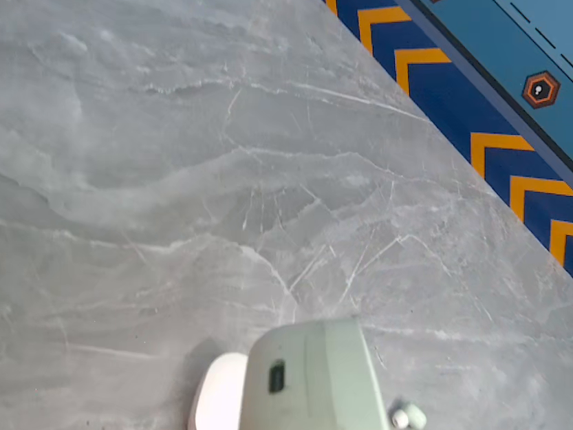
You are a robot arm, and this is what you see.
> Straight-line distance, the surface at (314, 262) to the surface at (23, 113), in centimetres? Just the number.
24.9
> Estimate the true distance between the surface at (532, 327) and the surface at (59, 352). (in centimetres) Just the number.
45.9
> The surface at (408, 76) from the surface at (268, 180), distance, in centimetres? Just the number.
38.0
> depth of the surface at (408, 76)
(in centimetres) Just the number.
70.6
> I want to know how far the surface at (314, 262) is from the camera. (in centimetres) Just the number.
40.6
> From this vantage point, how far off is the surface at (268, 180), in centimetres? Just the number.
43.5
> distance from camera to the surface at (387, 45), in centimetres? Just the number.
70.8
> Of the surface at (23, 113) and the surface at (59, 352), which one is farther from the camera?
surface at (23, 113)
